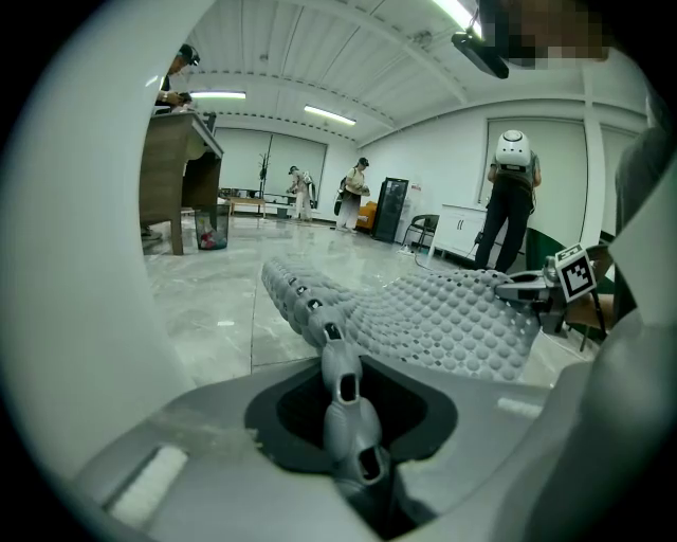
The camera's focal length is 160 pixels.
The distance between the lens and the spot at (465, 247) is five feet.
The segment joining the spot at (418, 206) and the spot at (372, 175) has a length of five feet.
The picture puts the spot at (399, 206) at a depth of seven feet.
Straight-line distance, the spot at (465, 247) to the spot at (399, 206): three feet.
